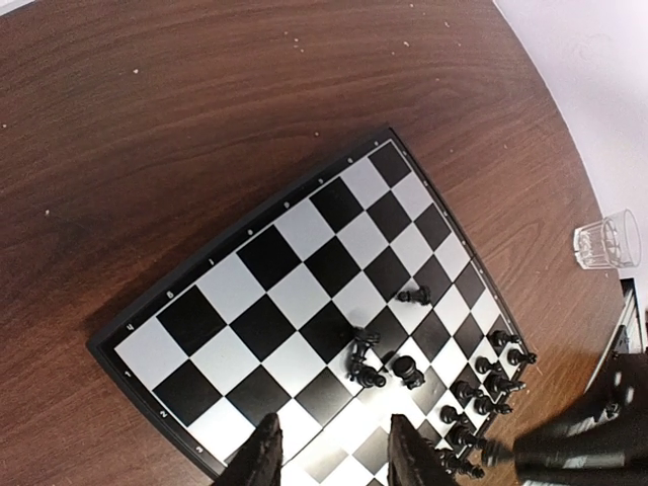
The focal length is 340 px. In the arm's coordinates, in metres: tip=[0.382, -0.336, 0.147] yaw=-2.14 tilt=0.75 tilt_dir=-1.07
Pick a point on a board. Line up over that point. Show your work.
Board: pixel (241, 336)
Spot straight below the gripper: (257, 375)
Gap right in the picture ~ -0.010 m
Gap up in the picture ~ 0.025 m
Picture right, in the arm's axes = (cos(yaw), sin(yaw)) = (cos(-2.14), sin(-2.14)) = (-0.539, -0.842)
Picture up, in the arm's axes = (-sin(yaw), cos(yaw)) = (0.842, -0.539)
Move = gap right * picture right + gap up * picture up = -0.010 * (-0.539, -0.842) + 0.025 * (0.842, -0.539) = (0.026, -0.005) m
New position = tip + move = (0.382, -0.336) + (0.026, -0.005) = (0.408, -0.341) m
Distance to move = sqrt(0.026**2 + (-0.005)**2) = 0.026 m
Lined up before the move (within 0.02 m)? 0.026 >= 0.02, so no
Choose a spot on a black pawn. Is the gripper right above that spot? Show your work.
Black pawn: pixel (449, 415)
Spot straight below the gripper: (257, 375)
Gap right in the picture ~ 0.157 m
Gap up in the picture ~ -0.045 m
Picture right, in the arm's axes = (cos(yaw), sin(yaw)) = (cos(-2.14), sin(-2.14)) = (-0.539, -0.842)
Picture up, in the arm's axes = (-sin(yaw), cos(yaw)) = (0.842, -0.539)
Move = gap right * picture right + gap up * picture up = 0.157 * (-0.539, -0.842) + (-0.045) * (0.842, -0.539) = (-0.123, -0.108) m
New position = tip + move = (0.382, -0.336) + (-0.123, -0.108) = (0.259, -0.444) m
Distance to move = sqrt((-0.123)**2 + (-0.108)**2) = 0.164 m
Lined up (within 0.02 m)? 0.164 >= 0.02, so no
